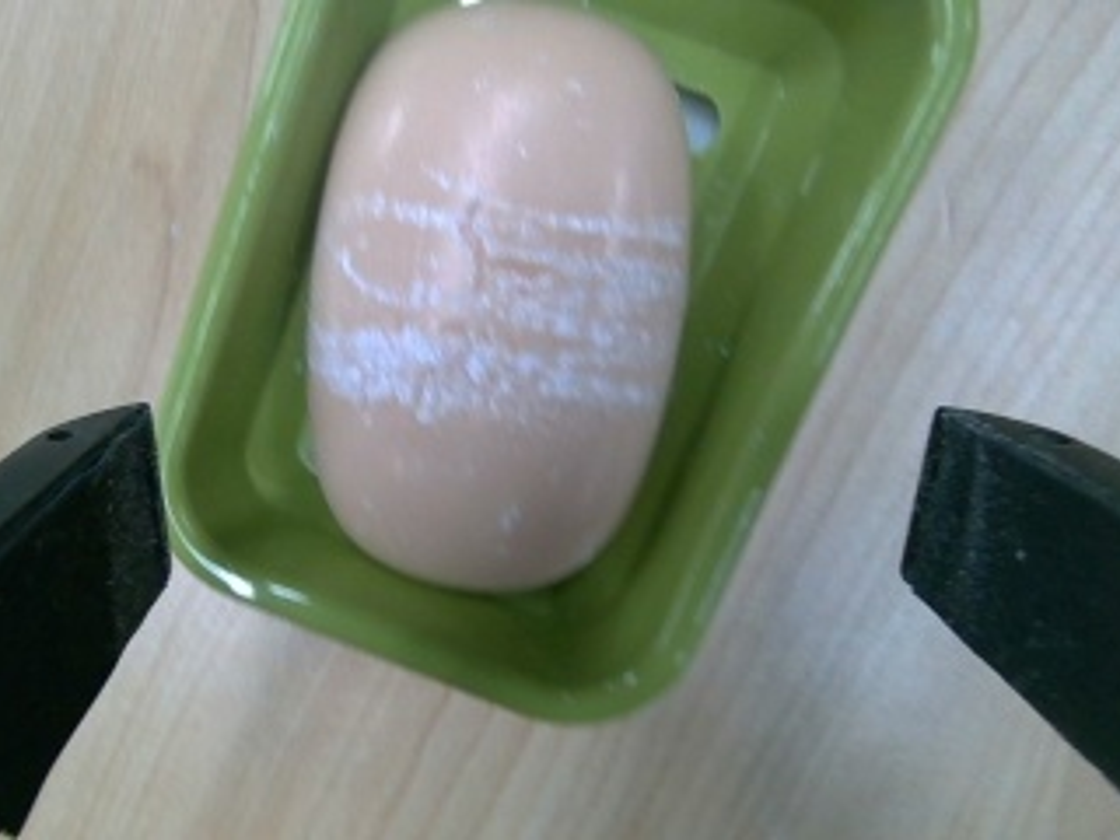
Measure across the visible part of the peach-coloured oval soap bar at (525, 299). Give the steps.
Physical size ≈ 5.4 cm
Opposite edges: (313, 271), (680, 320)
Apparent size = √((680 − 313)² + (320 − 271)²) = 370 px
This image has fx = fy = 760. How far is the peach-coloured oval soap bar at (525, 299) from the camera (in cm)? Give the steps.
Distance from the camera = focal length × physical size ÷ apparent size = 760 × 5.4 ÷ 370 = 11.1 cm
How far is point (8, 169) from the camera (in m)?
0.149
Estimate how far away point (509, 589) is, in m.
0.124
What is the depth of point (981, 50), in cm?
12.9
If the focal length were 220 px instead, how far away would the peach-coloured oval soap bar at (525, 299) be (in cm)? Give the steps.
Distance from the camera = focal length × physical size ÷ apparent size = 220 × 5.4 ÷ 370 = 3.2 cm
